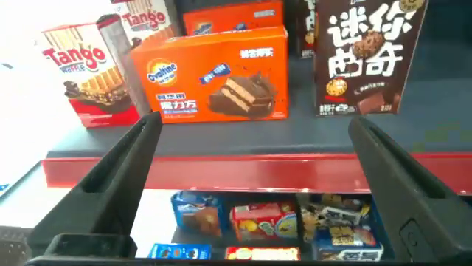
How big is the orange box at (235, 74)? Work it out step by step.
Real size ≈ 16.7 cm
Endpoints: (141, 78), (287, 72)
Size in the image = √((287 - 141)² + (78 - 72)²) = 146 px
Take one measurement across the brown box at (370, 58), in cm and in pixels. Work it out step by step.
Real size ≈ 9.3 cm
Endpoints: (316, 58), (411, 58)
Size in the image = 411 - 316 = 95 px
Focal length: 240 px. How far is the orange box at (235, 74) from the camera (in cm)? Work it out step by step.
Distance = focal length · real size / size in the image = 240 · 16.7 / 146 = 27.5 cm
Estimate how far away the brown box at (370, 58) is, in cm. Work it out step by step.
Distance = focal length · real size / size in the image = 240 · 9.3 / 95 = 23.5 cm
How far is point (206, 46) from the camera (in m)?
0.253
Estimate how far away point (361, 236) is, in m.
0.425
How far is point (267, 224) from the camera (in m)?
0.560
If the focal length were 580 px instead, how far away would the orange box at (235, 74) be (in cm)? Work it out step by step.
Distance = focal length · real size / size in the image = 580 · 16.7 / 146 = 66.3 cm
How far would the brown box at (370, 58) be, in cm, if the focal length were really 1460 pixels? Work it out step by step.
Distance = focal length · real size / size in the image = 1460 · 9.3 / 95 = 142.9 cm
